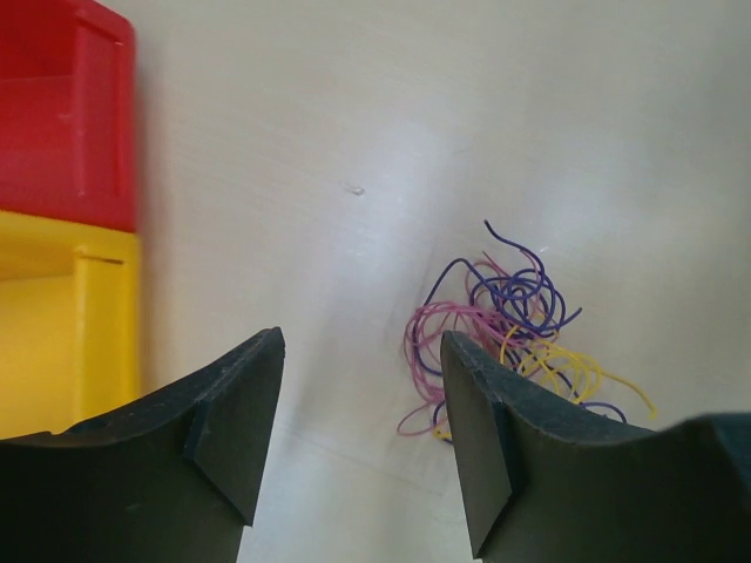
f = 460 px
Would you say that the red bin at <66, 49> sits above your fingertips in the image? yes
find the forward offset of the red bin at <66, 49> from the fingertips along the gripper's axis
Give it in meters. 0.175
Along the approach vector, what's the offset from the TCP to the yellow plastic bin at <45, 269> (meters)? 0.073
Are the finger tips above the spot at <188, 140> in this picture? no
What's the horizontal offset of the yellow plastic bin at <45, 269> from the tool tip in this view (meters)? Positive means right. -0.165
